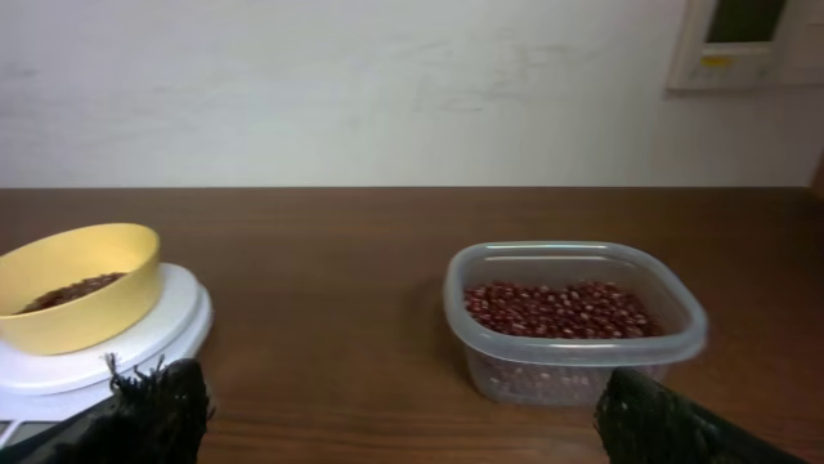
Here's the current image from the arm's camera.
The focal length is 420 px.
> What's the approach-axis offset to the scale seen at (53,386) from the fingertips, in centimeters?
13.1 cm
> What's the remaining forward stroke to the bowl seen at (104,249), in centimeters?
24.3 cm
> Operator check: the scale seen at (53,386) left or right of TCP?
Left
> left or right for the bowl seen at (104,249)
Left
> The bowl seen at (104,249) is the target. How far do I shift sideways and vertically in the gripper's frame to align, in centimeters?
Left: 26.2 cm / down: 9.1 cm
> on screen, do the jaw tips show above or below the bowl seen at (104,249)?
Below
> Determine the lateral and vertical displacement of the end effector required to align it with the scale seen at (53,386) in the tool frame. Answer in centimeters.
Left: 23.3 cm / down: 13.4 cm
